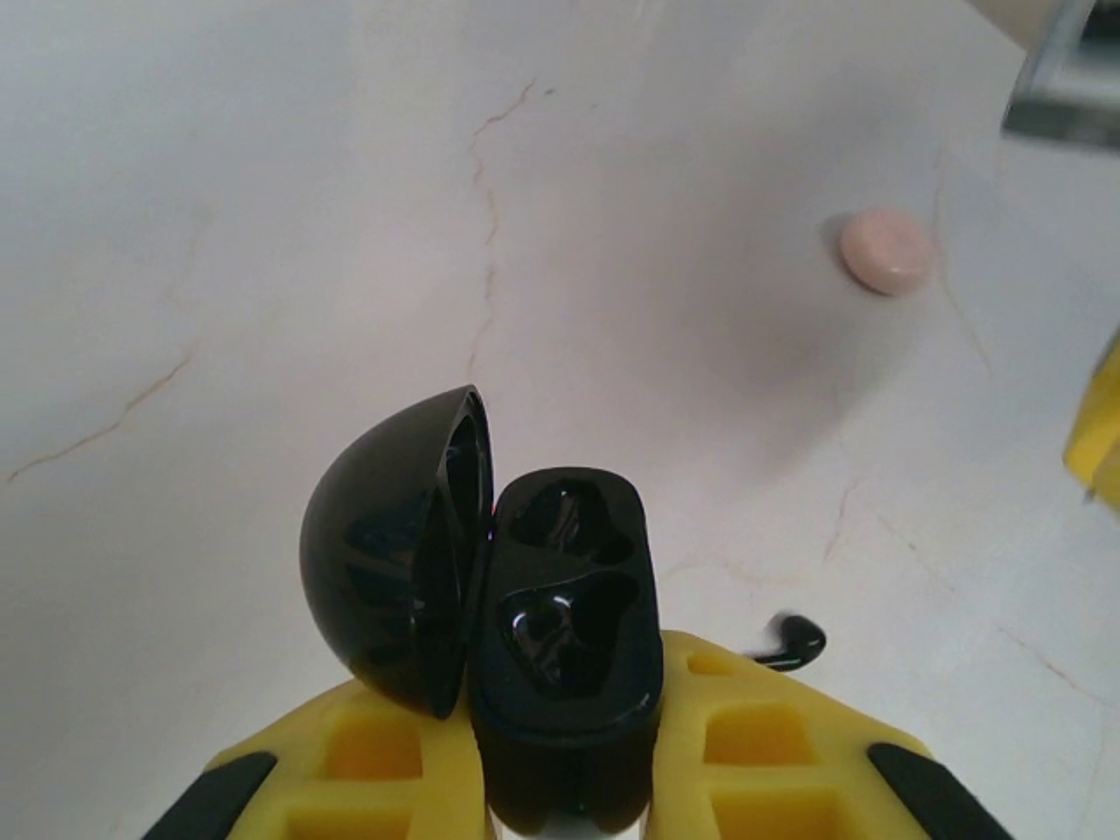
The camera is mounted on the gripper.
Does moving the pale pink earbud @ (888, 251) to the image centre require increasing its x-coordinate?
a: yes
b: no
b
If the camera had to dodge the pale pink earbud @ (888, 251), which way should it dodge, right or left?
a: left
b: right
a
